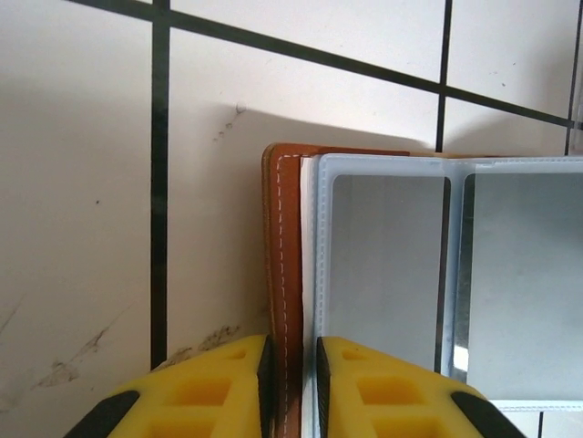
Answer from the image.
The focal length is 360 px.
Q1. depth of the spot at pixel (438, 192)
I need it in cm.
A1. 11.8

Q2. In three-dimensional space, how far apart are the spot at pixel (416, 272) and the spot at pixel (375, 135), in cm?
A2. 4.7

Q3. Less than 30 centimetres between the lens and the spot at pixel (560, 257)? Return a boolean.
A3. true

